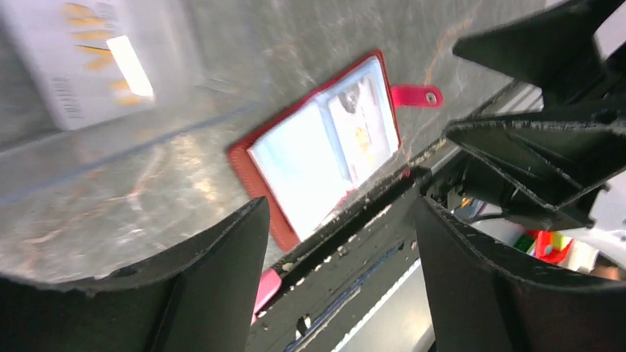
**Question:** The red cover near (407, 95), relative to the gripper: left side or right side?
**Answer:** right

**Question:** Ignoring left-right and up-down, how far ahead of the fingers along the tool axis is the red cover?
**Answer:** 0.17 m

